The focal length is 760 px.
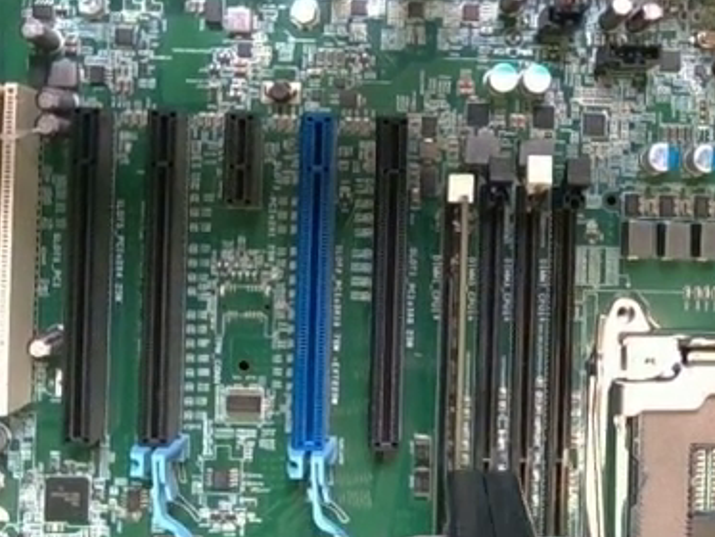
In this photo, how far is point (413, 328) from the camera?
21.6 cm

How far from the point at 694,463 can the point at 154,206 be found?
0.169 metres

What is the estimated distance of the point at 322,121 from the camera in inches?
8.01

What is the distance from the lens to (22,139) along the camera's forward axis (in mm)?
204

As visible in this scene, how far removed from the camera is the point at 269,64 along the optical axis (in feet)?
0.701

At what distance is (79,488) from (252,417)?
0.168 feet

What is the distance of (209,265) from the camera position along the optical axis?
0.714 feet

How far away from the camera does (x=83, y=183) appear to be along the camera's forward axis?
8.30 inches

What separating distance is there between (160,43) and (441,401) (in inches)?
5.07

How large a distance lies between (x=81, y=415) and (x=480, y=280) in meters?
0.115

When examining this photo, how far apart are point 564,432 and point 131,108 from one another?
15.2 centimetres

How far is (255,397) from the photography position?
21.9cm

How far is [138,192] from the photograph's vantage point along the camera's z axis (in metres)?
0.216

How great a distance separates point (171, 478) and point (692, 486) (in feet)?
0.483

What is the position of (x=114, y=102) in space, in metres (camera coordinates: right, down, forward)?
(-0.068, -0.047, 0.215)

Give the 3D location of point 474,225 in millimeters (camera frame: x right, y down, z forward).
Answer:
(33, -12, 212)

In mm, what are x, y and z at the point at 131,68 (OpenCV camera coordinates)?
(-63, -57, 215)

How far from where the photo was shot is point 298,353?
0.681 feet
